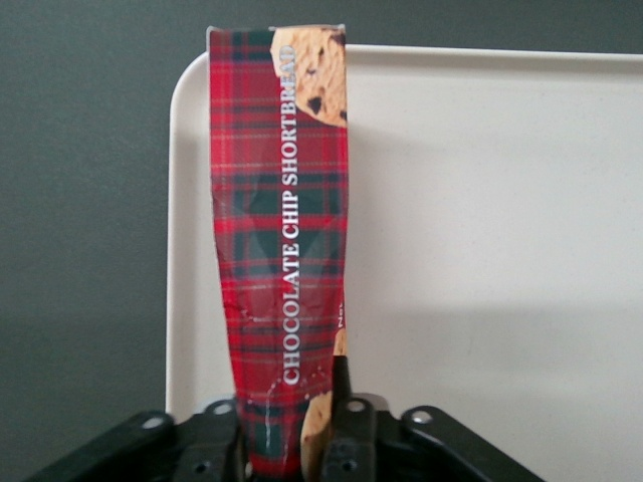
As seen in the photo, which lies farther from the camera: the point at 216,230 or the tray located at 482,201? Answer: The tray located at 482,201.
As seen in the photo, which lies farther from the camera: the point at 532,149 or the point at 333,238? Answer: The point at 532,149.
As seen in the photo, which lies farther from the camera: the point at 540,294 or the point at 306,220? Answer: The point at 540,294.
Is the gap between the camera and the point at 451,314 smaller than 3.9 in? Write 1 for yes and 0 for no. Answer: 0
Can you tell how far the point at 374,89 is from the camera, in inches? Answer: Approximately 7.6 in.
